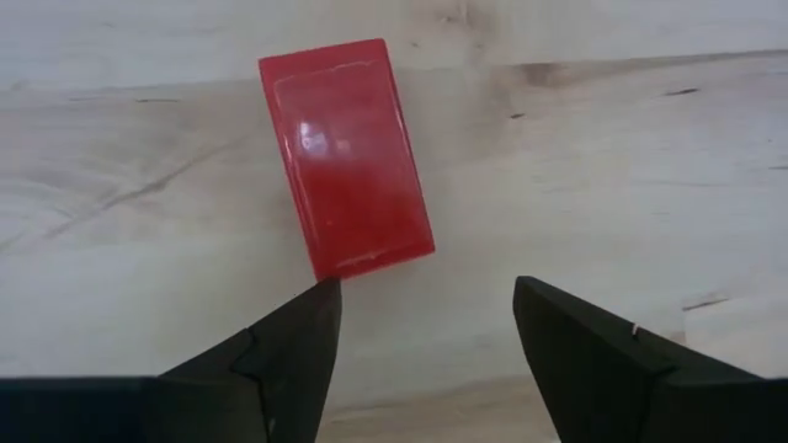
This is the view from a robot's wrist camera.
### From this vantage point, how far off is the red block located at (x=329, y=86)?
About 4.3 inches.

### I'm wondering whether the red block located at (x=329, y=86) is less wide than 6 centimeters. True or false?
True.

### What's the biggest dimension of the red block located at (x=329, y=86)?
About 2.5 inches.

